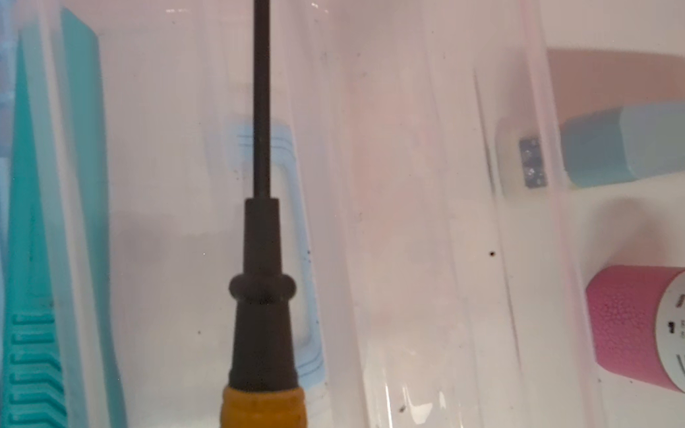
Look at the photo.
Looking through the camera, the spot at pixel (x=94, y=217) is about one hundred twenty millimetres away.
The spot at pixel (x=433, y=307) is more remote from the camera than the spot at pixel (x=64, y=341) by one hundred fifty-four millimetres.
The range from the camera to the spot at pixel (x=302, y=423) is eighty-two millimetres.
